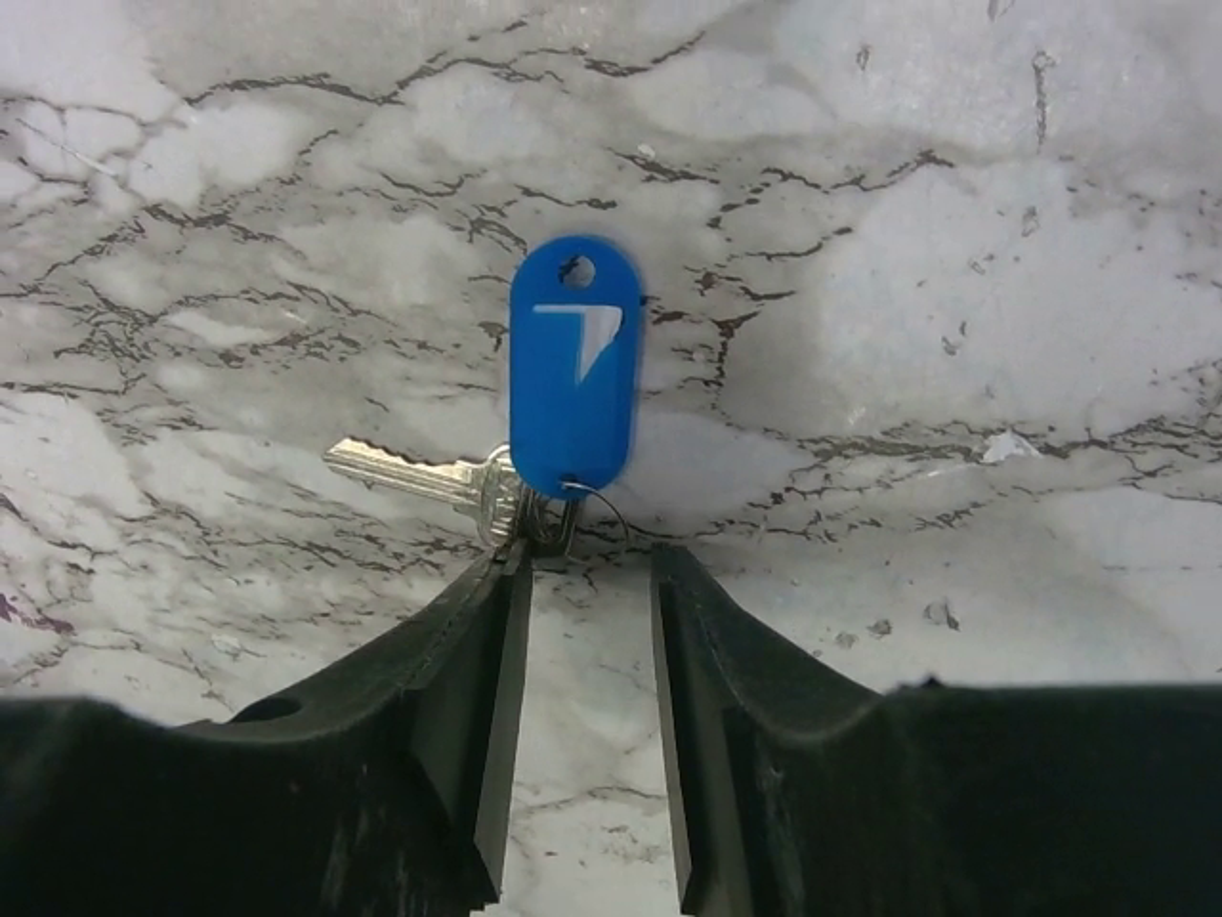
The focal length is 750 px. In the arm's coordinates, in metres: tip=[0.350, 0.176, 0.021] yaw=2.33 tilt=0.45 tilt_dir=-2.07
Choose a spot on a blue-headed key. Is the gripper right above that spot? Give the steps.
Blue-headed key: pixel (575, 295)
Going straight down, the gripper lands at: (592, 546)
Offset right in the image ≈ 0.000 m
Offset up in the image ≈ 0.052 m
Image right, in the arm's axes = (cos(yaw), sin(yaw)) = (cos(2.33), sin(2.33)) = (-0.688, 0.725)
Image up, in the arm's axes = (-sin(yaw), cos(yaw)) = (-0.725, -0.688)
Move = offset right × image right + offset up × image up = 0.000 × (-0.688, 0.725) + 0.052 × (-0.725, -0.688) = (-0.038, -0.036) m
New position = tip + move = (0.350, 0.176) + (-0.038, -0.036) = (0.312, 0.140) m
Distance to move = √((-0.038)² + (-0.036)²) = 0.052 m
Lined up (within 0.02 m)? 0.052 ≥ 0.02, so no
